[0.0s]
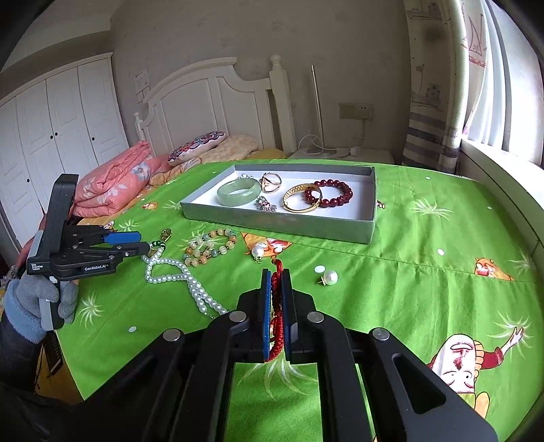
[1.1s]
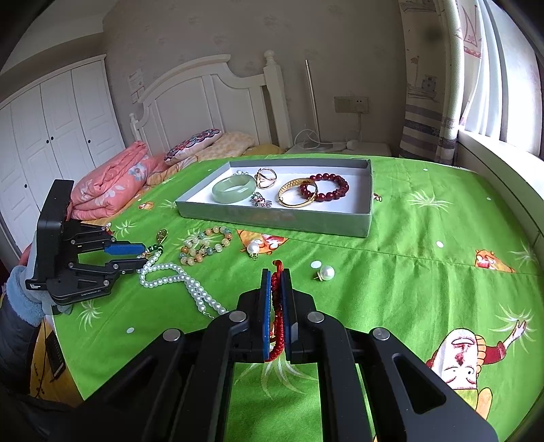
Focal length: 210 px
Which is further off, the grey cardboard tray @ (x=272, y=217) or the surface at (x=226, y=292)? The grey cardboard tray @ (x=272, y=217) is more distant.
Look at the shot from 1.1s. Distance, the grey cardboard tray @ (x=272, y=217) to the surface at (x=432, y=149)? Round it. They're about 69 cm apart.
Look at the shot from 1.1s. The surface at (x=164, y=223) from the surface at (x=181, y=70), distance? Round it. Best guess: 133 cm.
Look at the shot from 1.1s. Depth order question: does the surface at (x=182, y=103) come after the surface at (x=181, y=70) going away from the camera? Yes
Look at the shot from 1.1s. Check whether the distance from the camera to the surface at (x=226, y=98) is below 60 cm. No
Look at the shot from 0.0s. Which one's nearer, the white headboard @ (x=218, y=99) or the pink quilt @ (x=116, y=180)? It's the pink quilt.
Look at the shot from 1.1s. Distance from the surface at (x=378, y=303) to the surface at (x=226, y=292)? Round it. Looks like 14 cm.
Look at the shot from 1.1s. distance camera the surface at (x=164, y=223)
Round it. 33 cm from the camera.
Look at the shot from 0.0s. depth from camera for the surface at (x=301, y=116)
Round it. Depth: 104 cm.
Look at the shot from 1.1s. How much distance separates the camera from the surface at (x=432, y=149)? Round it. Looks like 55 cm.
